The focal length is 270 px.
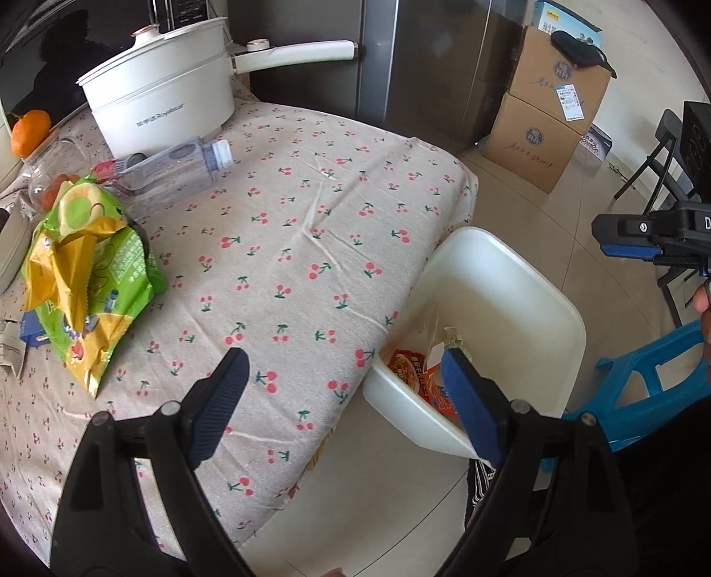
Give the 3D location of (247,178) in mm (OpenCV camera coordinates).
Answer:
(-104, -109, 267)

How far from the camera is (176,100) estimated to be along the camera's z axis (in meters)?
0.229

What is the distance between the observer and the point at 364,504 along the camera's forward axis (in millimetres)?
337

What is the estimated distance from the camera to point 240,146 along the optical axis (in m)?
0.302

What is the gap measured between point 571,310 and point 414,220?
236 mm

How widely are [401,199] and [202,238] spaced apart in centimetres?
18.7

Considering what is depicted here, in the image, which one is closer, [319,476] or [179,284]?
[179,284]

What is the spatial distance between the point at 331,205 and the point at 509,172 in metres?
0.969

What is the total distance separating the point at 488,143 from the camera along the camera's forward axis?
0.843 meters

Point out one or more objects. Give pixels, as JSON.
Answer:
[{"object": "green snack bag", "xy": [89, 275]}]

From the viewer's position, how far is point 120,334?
145 millimetres

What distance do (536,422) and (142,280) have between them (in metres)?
0.229

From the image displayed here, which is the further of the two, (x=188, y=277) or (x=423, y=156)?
(x=423, y=156)

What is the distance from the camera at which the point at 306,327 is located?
18.0 centimetres

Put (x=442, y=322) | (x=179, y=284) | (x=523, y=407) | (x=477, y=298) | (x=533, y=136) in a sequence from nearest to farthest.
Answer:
1. (x=523, y=407)
2. (x=179, y=284)
3. (x=477, y=298)
4. (x=442, y=322)
5. (x=533, y=136)

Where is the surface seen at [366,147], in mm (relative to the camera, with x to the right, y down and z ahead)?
(27, -157, 298)

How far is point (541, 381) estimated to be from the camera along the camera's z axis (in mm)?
263

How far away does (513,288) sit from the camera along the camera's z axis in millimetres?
306
